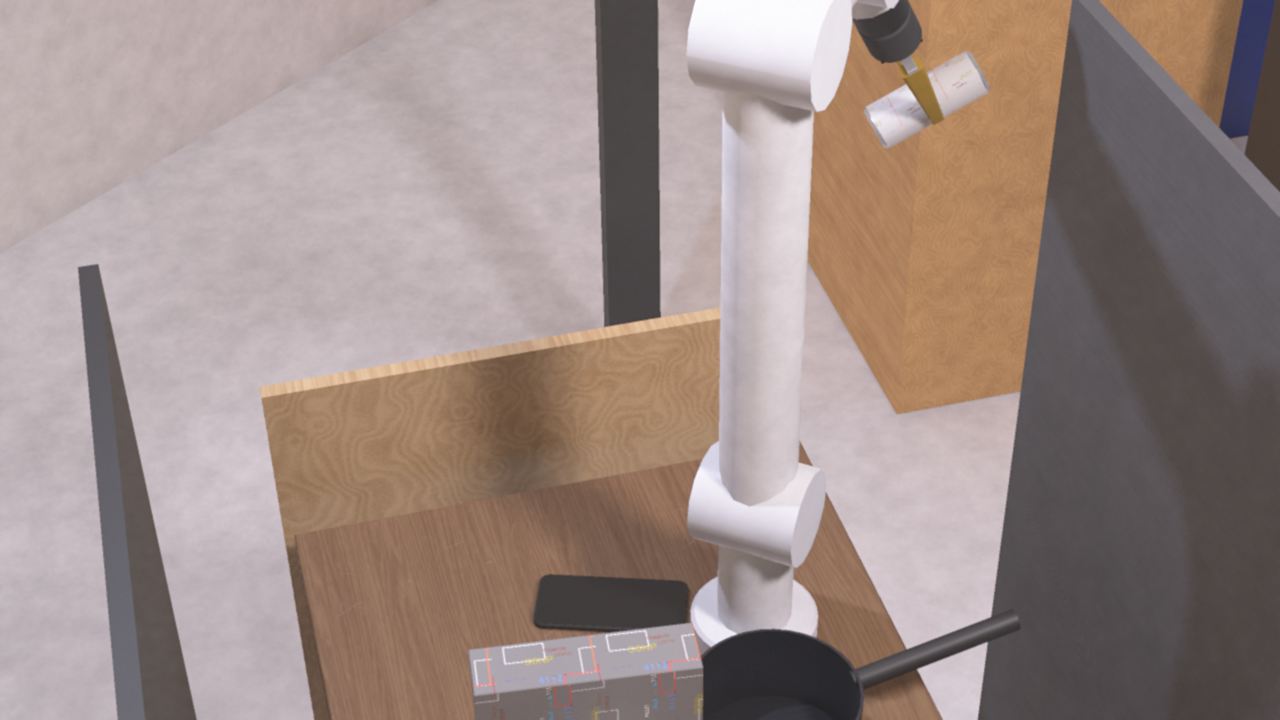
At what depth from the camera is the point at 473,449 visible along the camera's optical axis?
7.606ft

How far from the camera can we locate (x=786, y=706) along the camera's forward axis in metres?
2.052

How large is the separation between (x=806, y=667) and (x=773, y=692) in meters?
0.054

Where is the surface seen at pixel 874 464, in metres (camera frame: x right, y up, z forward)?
(0.421, -0.187, 3.657)

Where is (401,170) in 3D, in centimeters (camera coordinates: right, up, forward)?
(-52.0, 41.3, 444.5)

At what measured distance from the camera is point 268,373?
388.7cm

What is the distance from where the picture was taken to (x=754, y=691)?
2.057 m

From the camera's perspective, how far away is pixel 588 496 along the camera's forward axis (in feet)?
7.581

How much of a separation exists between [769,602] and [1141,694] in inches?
19.02

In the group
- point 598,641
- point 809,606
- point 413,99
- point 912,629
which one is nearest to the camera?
point 598,641

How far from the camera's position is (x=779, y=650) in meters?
2.024

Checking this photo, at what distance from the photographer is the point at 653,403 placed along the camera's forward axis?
2348mm

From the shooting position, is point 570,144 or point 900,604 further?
point 570,144

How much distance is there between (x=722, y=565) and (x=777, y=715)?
0.159 metres

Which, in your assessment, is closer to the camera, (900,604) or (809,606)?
(809,606)

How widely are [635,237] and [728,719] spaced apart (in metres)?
1.537

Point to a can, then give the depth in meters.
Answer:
[948, 91], 2.244 meters

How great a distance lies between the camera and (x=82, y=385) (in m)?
3.866
